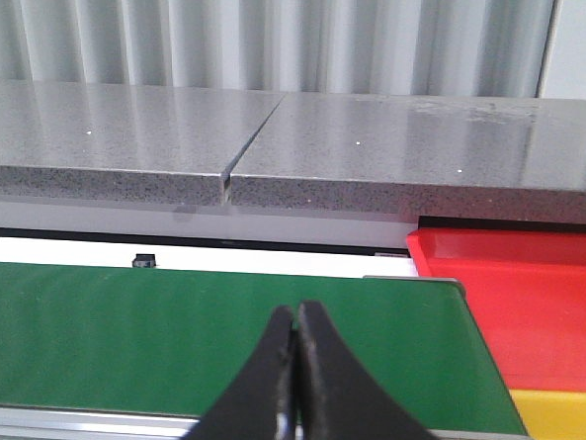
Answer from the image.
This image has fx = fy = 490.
Q: How far into the scene is the spot at (304, 404), counting from the camera?
1. 0.066 m
2. 0.099 m
A: 2
Q: Find the distance between the spot at (41, 159) and the camera.
1. 0.270 m
2. 0.126 m
3. 0.578 m
A: 3
Q: Which one is closer up, the spot at (268, 5) or the spot at (391, 390)?
1. the spot at (391, 390)
2. the spot at (268, 5)
A: 1
Q: Kindly provide the distance between the spot at (391, 390) and the spot at (346, 327).
1. 0.106 m
2. 0.059 m
A: 2
Q: Verify: the spot at (158, 399) has smaller depth from the camera than the spot at (35, 185).
1. Yes
2. No
A: 1
